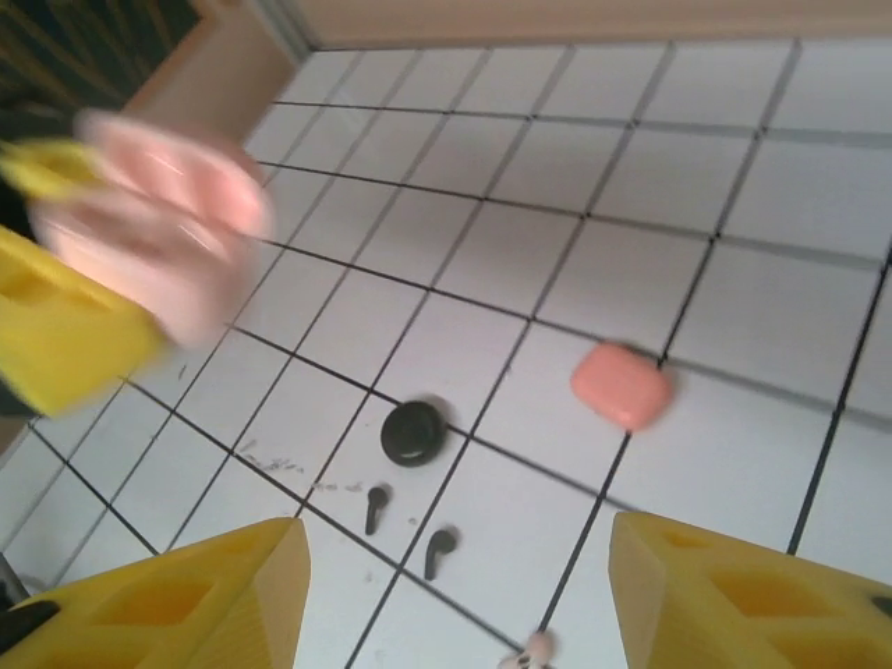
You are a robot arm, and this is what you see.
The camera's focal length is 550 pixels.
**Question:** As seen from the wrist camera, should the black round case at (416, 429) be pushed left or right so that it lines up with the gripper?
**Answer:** Right

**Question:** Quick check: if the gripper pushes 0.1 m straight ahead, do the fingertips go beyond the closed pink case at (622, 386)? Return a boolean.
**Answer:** False

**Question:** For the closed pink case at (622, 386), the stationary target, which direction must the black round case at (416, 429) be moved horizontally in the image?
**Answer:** Right

